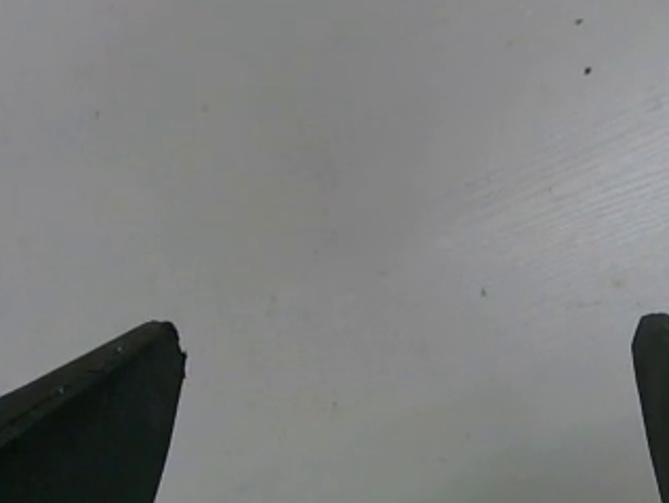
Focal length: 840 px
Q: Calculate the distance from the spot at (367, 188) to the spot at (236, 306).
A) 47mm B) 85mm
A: B
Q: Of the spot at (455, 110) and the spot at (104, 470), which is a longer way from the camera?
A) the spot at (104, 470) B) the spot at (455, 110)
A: B
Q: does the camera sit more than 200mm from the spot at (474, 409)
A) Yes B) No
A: A
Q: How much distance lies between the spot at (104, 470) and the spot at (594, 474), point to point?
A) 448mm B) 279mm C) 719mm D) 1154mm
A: B
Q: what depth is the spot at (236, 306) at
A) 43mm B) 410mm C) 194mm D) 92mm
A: B
